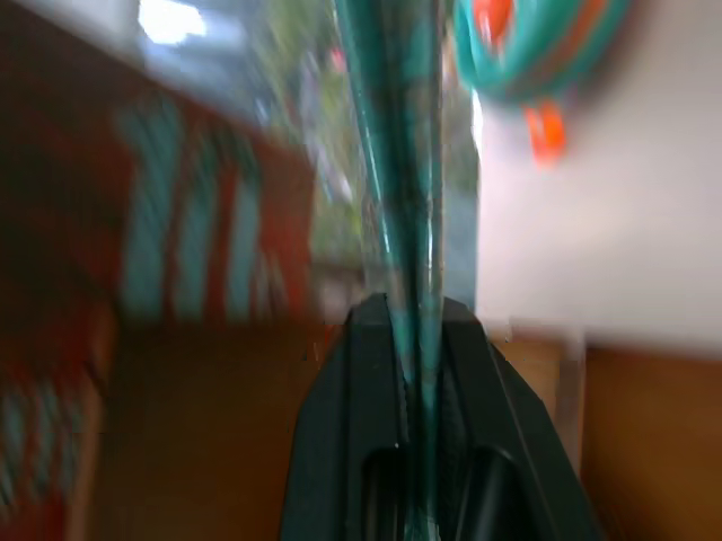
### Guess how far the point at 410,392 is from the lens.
In camera coordinates, the point at 410,392 has a depth of 69 millimetres.

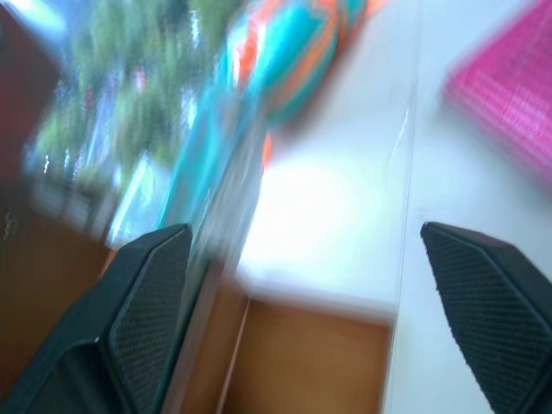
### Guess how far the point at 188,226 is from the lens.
In camera coordinates, the point at 188,226 has a depth of 101 millimetres.

